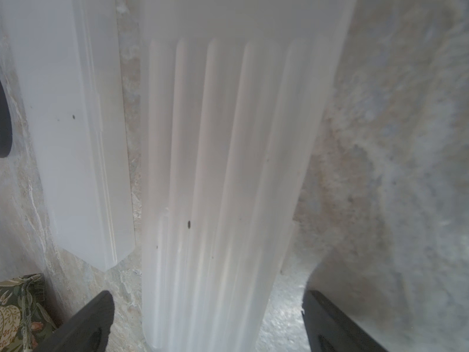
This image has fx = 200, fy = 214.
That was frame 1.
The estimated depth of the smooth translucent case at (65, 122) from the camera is twelve centimetres.
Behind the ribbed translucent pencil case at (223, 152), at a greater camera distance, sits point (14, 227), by fifteen centimetres.
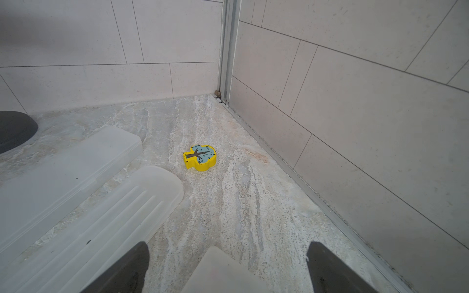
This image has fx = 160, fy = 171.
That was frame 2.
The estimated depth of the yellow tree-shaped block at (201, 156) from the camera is twenty-eight centimetres.
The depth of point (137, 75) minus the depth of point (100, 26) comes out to eight centimetres.
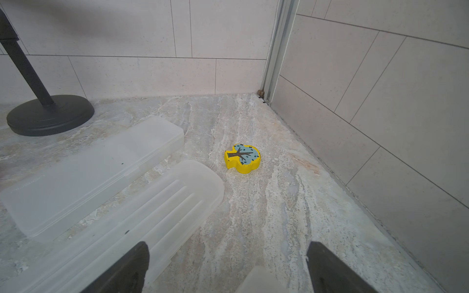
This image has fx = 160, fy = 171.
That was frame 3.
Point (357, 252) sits eighteen centimetres from the camera.
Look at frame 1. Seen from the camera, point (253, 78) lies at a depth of nine centimetres.
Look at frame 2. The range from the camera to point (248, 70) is forty centimetres.
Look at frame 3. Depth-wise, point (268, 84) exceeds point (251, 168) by twenty-one centimetres.
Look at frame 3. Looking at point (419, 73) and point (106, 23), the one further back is point (106, 23).
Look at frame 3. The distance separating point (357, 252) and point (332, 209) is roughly five centimetres.
